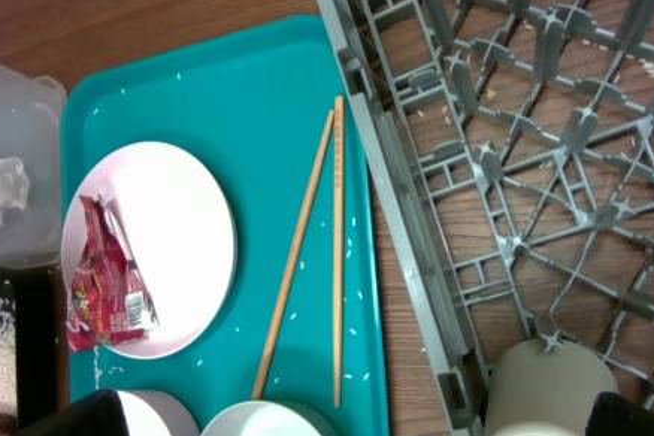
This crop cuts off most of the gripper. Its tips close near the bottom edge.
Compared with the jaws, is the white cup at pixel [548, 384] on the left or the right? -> Right
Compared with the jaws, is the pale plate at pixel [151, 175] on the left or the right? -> Left
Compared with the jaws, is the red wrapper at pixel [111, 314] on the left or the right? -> Left
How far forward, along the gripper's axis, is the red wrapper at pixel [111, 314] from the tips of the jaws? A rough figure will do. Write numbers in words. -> Twenty-eight centimetres
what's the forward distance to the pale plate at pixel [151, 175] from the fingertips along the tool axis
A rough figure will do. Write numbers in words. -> Thirty-four centimetres
